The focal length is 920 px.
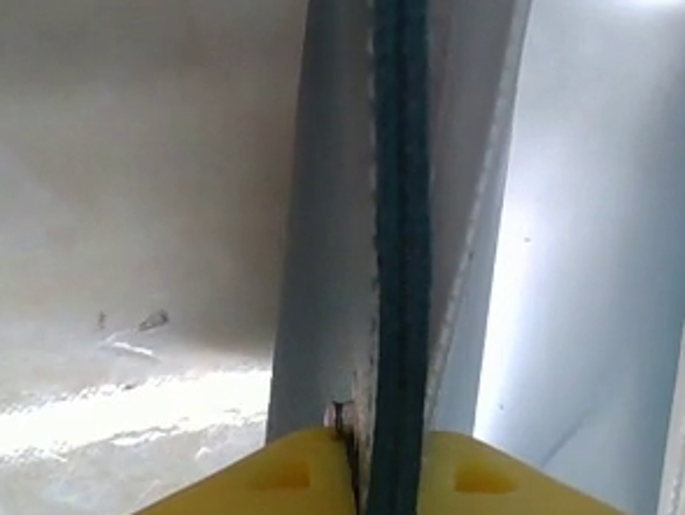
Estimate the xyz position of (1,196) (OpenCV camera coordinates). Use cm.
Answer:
(-6.2, -1.1, 16.8)

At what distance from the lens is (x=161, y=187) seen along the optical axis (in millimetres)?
176

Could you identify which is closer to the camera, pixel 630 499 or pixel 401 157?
pixel 401 157

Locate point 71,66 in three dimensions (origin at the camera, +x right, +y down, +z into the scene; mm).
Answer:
(-49, -35, 165)

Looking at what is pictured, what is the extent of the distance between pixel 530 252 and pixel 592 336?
21 mm

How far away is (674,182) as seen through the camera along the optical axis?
0.465ft

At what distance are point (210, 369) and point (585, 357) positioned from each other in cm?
7.8

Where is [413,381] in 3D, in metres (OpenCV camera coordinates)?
(0.005, 0.008, 0.064)

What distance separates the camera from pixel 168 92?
0.171 meters

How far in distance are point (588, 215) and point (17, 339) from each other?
107 mm

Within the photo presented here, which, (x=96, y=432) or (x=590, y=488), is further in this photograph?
(x=96, y=432)

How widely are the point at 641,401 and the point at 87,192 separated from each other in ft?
0.347

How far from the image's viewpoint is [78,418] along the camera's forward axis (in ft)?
0.605

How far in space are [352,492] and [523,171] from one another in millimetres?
64

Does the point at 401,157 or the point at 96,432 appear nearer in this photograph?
the point at 401,157

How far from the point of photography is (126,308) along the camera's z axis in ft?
0.593

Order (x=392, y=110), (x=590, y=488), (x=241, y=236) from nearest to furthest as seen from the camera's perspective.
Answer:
(x=392, y=110) → (x=590, y=488) → (x=241, y=236)

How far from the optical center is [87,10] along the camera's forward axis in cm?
16.3

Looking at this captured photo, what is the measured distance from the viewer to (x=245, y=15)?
0.561 ft

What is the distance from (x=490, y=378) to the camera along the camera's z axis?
14.0cm

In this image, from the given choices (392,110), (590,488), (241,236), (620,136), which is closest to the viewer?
(392,110)

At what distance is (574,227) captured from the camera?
0.137m
